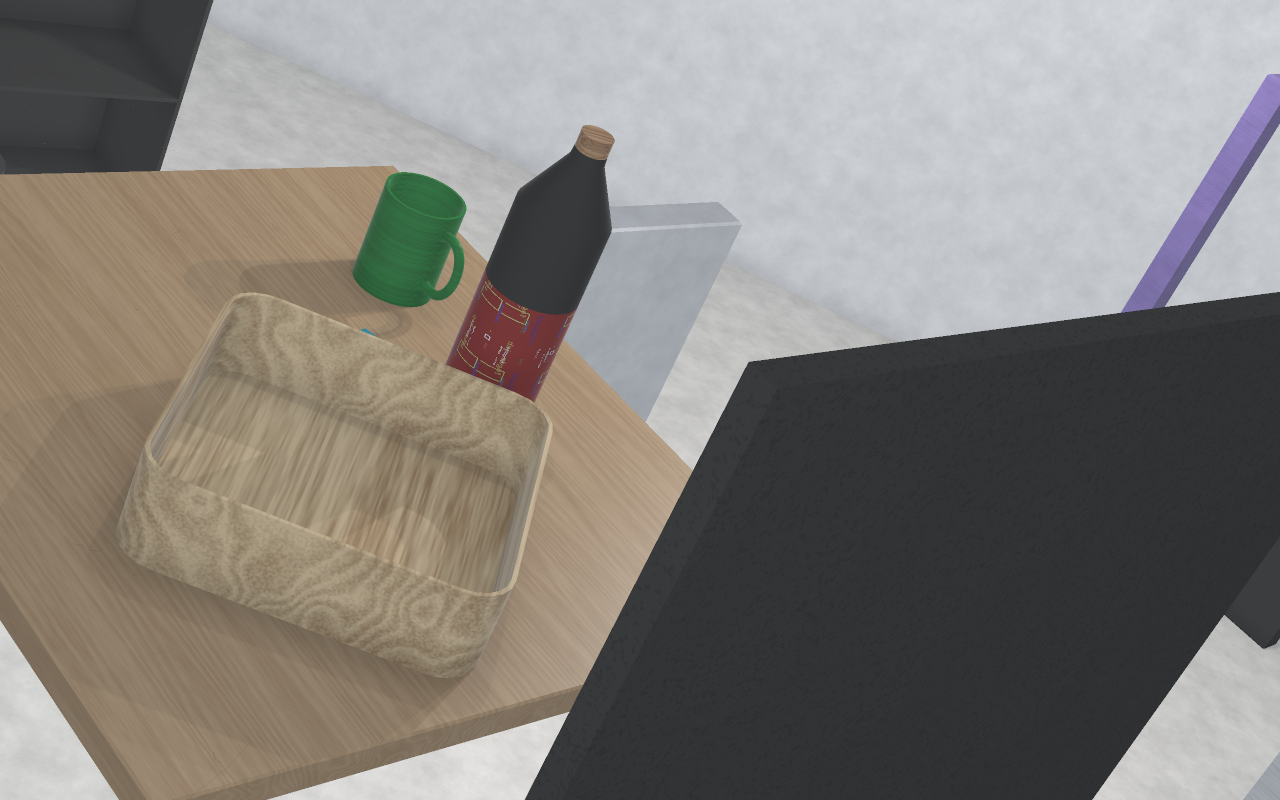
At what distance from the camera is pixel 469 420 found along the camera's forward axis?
1.757 metres

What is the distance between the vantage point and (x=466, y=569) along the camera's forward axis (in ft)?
5.411

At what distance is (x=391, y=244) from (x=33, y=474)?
1.617 feet

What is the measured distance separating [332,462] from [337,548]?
0.231 metres

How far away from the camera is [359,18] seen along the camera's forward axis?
14.518ft

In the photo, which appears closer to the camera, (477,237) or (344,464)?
(344,464)

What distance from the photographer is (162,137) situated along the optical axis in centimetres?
282.4

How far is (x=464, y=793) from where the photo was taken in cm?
280.7

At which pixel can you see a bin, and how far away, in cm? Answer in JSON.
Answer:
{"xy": [344, 476], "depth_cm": 168.8}

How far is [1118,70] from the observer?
418.4 centimetres

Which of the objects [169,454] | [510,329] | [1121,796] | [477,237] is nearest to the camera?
[169,454]

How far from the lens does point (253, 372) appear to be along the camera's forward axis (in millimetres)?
1752

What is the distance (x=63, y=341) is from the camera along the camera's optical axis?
1.692 meters

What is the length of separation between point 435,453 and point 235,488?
8.36 inches

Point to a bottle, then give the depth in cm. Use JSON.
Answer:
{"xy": [538, 270], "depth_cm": 170.6}

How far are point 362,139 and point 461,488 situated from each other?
270.0cm

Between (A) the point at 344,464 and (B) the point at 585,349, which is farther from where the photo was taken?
(B) the point at 585,349

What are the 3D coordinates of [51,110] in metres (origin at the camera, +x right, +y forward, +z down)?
(-0.856, 2.913, -0.421)

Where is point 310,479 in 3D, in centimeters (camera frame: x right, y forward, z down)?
(-27.4, 166.5, 6.6)
